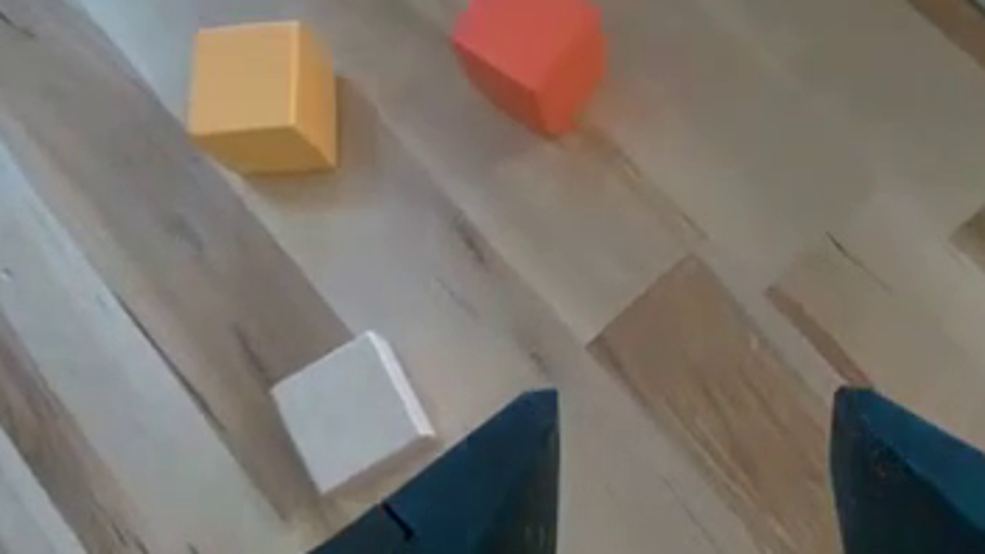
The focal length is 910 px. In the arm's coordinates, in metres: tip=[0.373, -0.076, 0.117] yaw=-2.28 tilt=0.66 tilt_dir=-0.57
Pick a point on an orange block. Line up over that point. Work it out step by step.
Orange block: at (530, 40)
Where the gripper would land: (715, 485)
Offset right in the image ≈ -0.043 m
Offset up in the image ≈ 0.108 m
Image right, in the arm's axes = (cos(yaw), sin(yaw)) = (cos(-2.28), sin(-2.28)) = (-0.651, -0.759)
Image up, in the arm's axes = (-sin(yaw), cos(yaw)) = (0.759, -0.651)
Move = offset right × image right + offset up × image up = -0.043 × (-0.651, -0.759) + 0.108 × (0.759, -0.651) = (0.110, -0.038) m
New position = tip + move = (0.373, -0.076) + (0.110, -0.038) = (0.483, -0.114) m
Length of the move = √(0.110² + (-0.038)²) = 0.116 m
Lined up before moving (within 0.02 m)? 0.116 ≥ 0.02, so no
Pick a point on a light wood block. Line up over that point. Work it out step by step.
Light wood block: at (351, 407)
Where the gripper would land: (715, 485)
Offset right in the image ≈ -0.089 m
Offset up in the image ≈ 0.019 m
Image right, in the arm's axes = (cos(yaw), sin(yaw)) = (cos(-2.28), sin(-2.28)) = (-0.651, -0.759)
Image up, in the arm's axes = (-sin(yaw), cos(yaw)) = (0.759, -0.651)
Move = offset right × image right + offset up × image up = -0.089 × (-0.651, -0.759) + 0.019 × (0.759, -0.651) = (0.072, 0.055) m
New position = tip + move = (0.373, -0.076) + (0.072, 0.055) = (0.445, -0.021) m
Length of the move = √(0.072² + 0.055²) = 0.091 m
Lined up before moving (within 0.02 m)? 0.091 ≥ 0.02, so no
